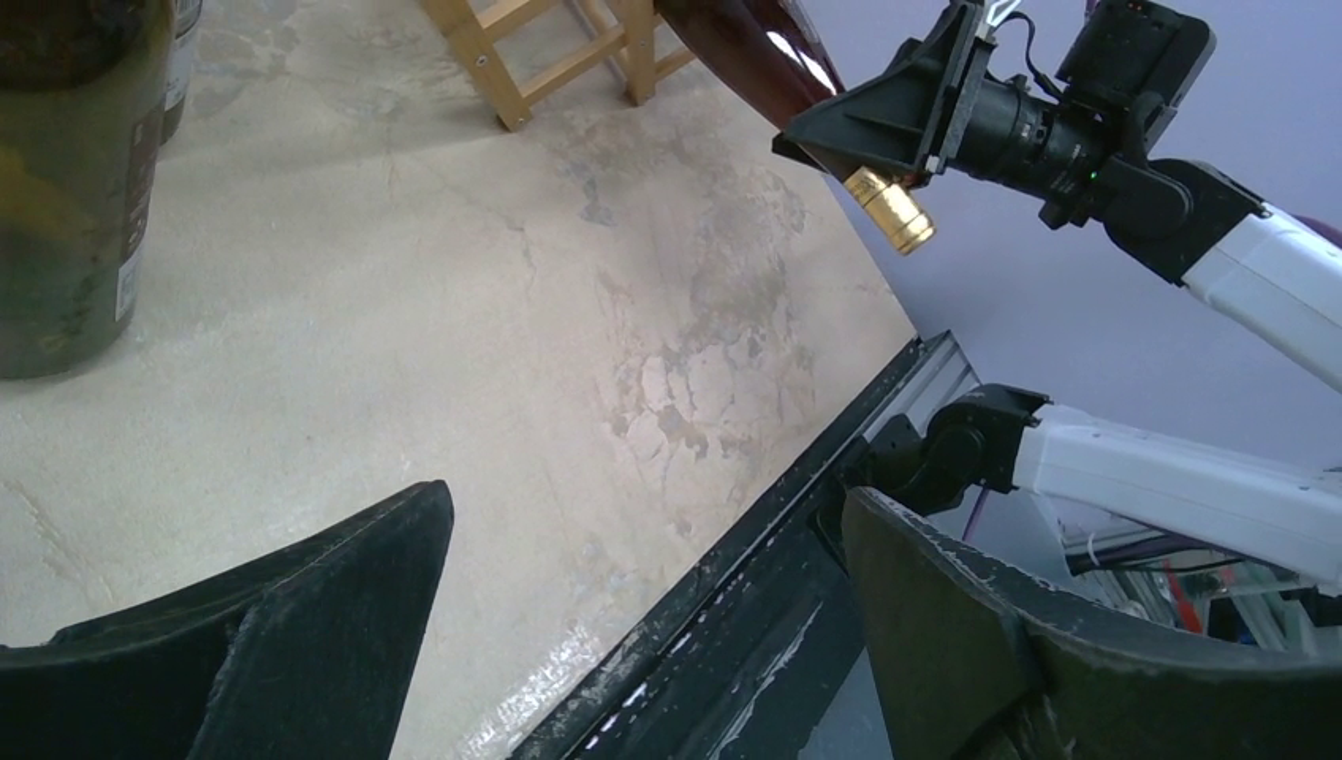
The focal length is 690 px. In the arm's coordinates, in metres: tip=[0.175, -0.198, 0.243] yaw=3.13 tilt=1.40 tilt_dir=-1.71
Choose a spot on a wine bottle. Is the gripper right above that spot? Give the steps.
Wine bottle: at (86, 48)
Going straight down, the gripper lands at: (350, 637)
Offset right in the picture: about -0.131 m
Offset up in the picture: about 0.093 m
Picture right, in the arm's axes = (cos(yaw), sin(yaw)) = (cos(3.13), sin(3.13)) = (-1.000, 0.012)
Picture up, in the arm's axes = (-sin(yaw), cos(yaw)) = (-0.012, -1.000)
Move = offset right * picture right + offset up * picture up = -0.131 * (-1.000, 0.012) + 0.093 * (-0.012, -1.000) = (0.130, -0.095) m
Goal = tip + move = (0.175, -0.198) + (0.130, -0.095) = (0.305, -0.293) m
Distance to move = sqrt(0.130^2 + (-0.095)^2) = 0.161 m
Lined up (within 0.02 m)? 0.161 >= 0.02, so no
